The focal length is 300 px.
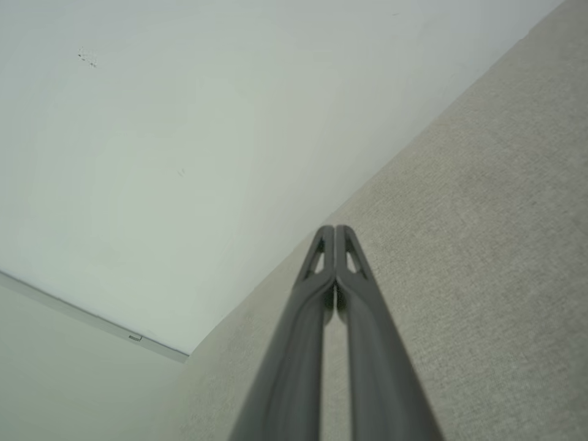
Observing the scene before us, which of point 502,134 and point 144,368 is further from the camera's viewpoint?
point 144,368

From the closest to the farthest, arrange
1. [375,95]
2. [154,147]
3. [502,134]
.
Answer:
1. [502,134]
2. [375,95]
3. [154,147]

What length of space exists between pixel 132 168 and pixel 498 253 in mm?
742

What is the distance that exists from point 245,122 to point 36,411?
94.6 centimetres

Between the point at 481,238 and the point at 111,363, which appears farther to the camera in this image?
the point at 111,363

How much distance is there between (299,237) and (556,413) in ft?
2.096

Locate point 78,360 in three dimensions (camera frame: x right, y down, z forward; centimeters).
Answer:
(-64.8, 42.3, 96.8)

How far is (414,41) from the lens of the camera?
505mm

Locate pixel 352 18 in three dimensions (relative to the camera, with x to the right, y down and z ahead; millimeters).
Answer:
(100, -350, 504)

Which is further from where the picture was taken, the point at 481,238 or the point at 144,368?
the point at 144,368

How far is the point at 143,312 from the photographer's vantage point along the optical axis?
38.97 inches

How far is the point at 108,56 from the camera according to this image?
1.970 ft

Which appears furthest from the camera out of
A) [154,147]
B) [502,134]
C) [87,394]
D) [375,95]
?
[87,394]

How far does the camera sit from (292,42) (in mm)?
538

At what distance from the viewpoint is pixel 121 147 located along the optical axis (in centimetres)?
69.6

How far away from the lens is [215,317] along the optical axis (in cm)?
96.3

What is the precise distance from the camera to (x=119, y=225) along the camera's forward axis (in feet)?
2.663

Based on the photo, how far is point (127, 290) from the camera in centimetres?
94.1

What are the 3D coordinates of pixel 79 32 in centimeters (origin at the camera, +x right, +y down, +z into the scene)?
(-39.7, -35.0, 58.5)

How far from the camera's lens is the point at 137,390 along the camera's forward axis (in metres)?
1.009

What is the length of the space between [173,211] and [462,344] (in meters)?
0.717

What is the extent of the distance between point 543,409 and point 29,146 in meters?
0.968

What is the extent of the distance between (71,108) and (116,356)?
77.8 cm
